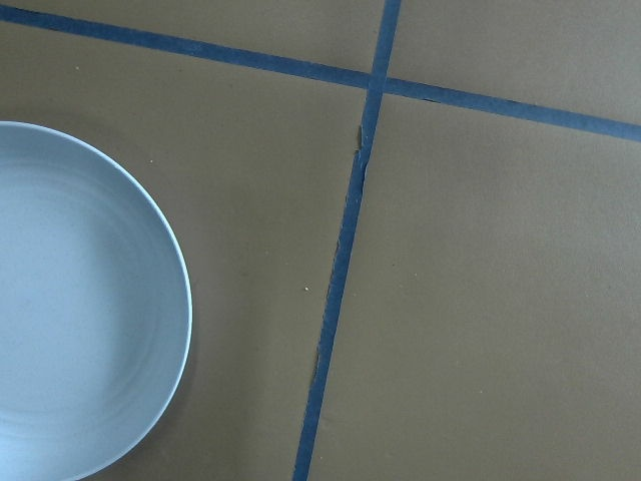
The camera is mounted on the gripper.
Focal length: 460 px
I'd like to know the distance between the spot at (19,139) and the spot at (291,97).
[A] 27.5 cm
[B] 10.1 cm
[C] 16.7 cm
[C] 16.7 cm
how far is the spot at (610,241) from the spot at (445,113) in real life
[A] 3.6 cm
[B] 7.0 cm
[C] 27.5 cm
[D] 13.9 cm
[D] 13.9 cm
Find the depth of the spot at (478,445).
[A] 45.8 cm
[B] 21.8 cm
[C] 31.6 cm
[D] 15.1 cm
[C] 31.6 cm
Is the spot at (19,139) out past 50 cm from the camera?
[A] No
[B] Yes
[A] No
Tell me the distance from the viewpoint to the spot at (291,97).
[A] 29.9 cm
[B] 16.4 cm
[A] 29.9 cm
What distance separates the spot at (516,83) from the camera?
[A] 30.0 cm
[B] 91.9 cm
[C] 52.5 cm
[A] 30.0 cm
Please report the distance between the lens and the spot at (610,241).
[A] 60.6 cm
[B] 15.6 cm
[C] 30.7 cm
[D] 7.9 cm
[C] 30.7 cm
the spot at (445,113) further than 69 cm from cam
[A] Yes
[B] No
[B] No
